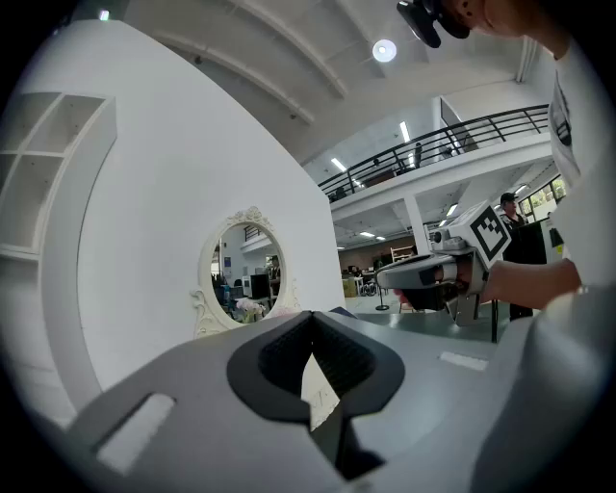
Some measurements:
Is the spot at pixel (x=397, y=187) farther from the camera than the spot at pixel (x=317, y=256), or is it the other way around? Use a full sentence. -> From the camera's viewpoint, the farther of the spot at pixel (x=397, y=187) and the spot at pixel (x=317, y=256) is the spot at pixel (x=397, y=187).
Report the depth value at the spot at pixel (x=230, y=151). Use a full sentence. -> From the look of it, the spot at pixel (x=230, y=151) is 0.79 m from the camera.
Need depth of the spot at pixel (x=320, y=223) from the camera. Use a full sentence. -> From the lens, the spot at pixel (x=320, y=223) is about 1.44 m away.
